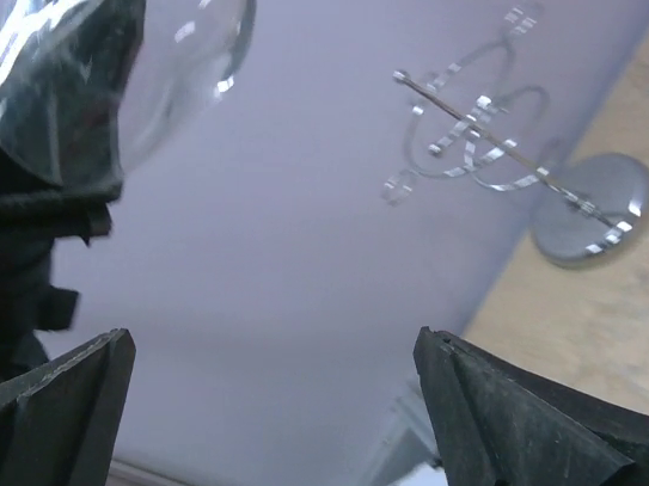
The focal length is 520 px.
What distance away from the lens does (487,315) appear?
70.7 centimetres

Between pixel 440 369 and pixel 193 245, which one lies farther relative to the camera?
pixel 193 245

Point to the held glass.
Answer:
[135,56]

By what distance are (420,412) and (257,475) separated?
0.781 feet

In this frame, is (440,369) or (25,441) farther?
(440,369)

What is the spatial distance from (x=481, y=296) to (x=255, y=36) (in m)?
0.451

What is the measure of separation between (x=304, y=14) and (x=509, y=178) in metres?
0.348

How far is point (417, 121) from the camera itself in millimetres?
664

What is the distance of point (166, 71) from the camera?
0.151 m

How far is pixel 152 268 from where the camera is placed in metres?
0.601

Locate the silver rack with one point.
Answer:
(532,174)

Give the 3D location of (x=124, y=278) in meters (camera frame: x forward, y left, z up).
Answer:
(0.594, 0.235, -0.042)

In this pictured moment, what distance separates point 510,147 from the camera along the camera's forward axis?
0.672 meters

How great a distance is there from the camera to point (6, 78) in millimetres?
147

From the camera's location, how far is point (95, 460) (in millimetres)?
114

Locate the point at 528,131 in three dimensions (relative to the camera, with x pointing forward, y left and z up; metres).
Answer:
(0.717, -0.272, 0.149)

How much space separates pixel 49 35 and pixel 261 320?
21.44 inches

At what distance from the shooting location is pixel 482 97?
685 mm

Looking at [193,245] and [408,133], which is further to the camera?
[408,133]
